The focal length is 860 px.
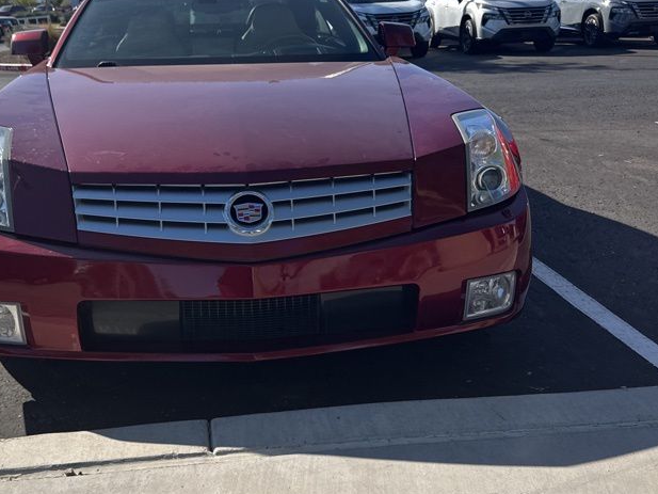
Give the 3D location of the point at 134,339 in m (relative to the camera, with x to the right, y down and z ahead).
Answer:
(-0.62, 0.29, 2.69)

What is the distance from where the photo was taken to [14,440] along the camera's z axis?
8.79 ft

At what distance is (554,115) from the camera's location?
31.7 feet

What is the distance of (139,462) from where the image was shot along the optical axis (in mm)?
2596

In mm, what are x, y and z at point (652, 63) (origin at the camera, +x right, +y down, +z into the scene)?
(5800, -3314, 15978)

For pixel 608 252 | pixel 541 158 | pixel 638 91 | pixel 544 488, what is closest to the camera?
pixel 544 488

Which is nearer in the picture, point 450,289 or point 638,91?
point 450,289

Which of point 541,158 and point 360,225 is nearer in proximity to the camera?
point 360,225

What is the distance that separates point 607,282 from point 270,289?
2230mm

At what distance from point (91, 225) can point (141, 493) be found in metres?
0.82

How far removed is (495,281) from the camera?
116 inches

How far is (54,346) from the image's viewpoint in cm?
269

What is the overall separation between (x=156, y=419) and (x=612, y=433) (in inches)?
58.1

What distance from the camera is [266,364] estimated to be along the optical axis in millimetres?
3290

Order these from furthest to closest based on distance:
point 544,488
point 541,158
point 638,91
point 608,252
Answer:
point 638,91 > point 541,158 > point 608,252 > point 544,488

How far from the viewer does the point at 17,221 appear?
264 cm

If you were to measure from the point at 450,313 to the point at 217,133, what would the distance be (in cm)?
97

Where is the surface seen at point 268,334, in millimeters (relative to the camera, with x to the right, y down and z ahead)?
(-195, 279, 2733)

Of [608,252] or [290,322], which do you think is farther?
[608,252]

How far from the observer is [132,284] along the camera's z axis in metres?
2.59

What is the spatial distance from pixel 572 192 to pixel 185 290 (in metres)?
4.04

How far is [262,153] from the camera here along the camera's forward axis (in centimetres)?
272

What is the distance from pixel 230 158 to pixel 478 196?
85 centimetres
